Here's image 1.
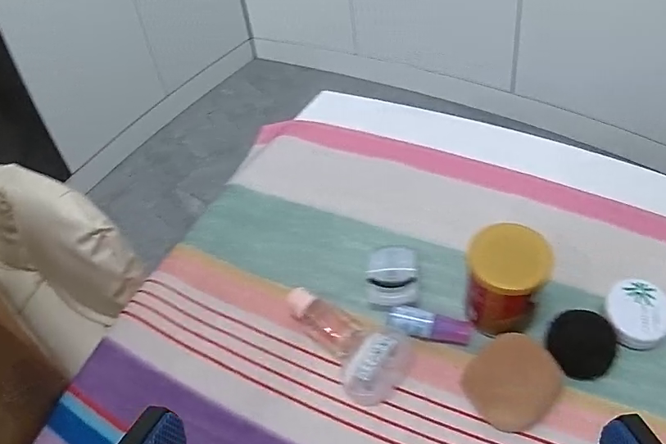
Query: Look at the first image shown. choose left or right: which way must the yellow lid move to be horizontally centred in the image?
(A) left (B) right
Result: A
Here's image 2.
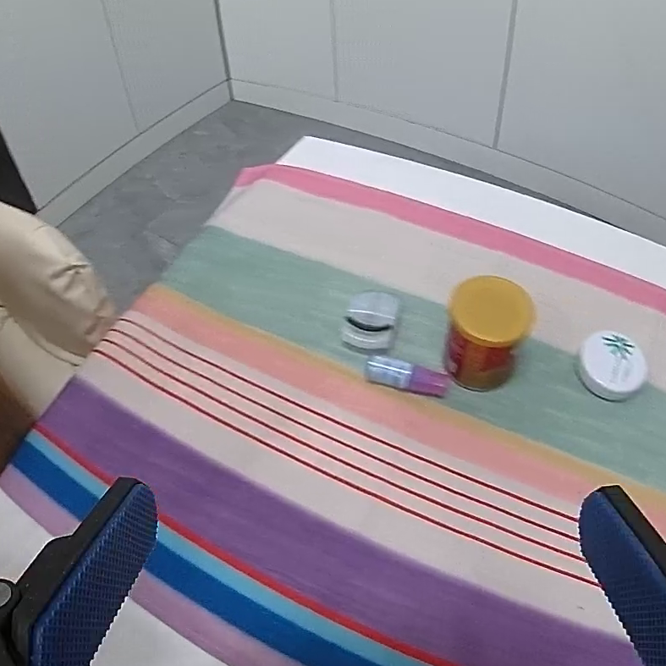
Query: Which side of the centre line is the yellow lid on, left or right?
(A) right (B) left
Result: A
